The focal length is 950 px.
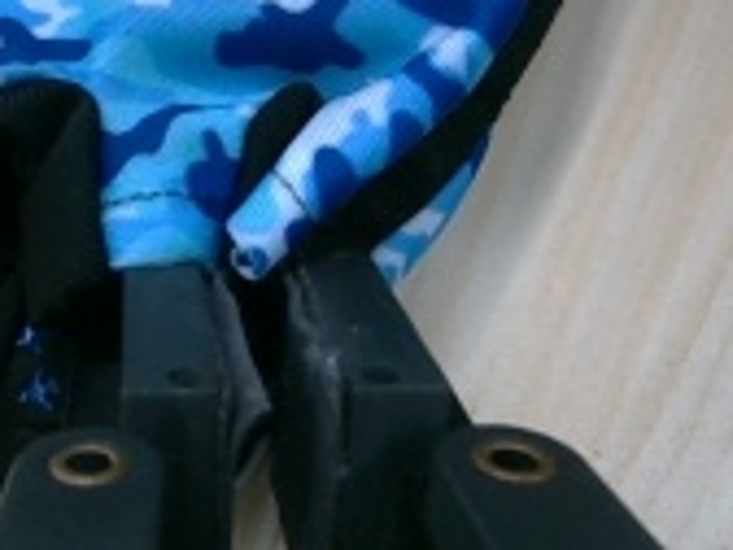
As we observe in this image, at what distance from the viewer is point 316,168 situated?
85 mm

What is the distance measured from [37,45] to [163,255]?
30 mm

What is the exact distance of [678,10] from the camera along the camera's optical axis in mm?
146

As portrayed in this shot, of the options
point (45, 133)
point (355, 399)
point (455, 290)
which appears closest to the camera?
point (355, 399)

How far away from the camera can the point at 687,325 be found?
12.5 cm

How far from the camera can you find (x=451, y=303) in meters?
0.12

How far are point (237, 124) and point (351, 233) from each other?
0.071 ft

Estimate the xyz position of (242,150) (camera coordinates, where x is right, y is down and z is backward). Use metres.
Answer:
(-0.013, -0.012, -0.094)

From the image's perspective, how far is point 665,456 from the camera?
0.12 meters

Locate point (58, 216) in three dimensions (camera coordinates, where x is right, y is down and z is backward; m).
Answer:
(-0.029, -0.006, -0.086)

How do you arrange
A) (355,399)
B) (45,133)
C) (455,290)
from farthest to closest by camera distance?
(455,290) > (45,133) > (355,399)

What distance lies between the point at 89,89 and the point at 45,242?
1.8cm

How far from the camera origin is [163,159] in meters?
0.09

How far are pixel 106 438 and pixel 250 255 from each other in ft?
0.08

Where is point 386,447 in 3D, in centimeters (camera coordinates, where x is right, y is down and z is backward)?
(0.1, 1.3, -7.2)

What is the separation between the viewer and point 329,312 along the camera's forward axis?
0.08m

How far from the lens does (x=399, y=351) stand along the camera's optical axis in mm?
76

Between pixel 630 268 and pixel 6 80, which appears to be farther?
pixel 630 268

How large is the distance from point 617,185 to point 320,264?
0.193ft

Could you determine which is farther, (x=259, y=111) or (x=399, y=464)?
(x=259, y=111)

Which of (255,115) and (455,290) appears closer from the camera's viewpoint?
(255,115)

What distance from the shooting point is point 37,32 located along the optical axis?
9.8 centimetres
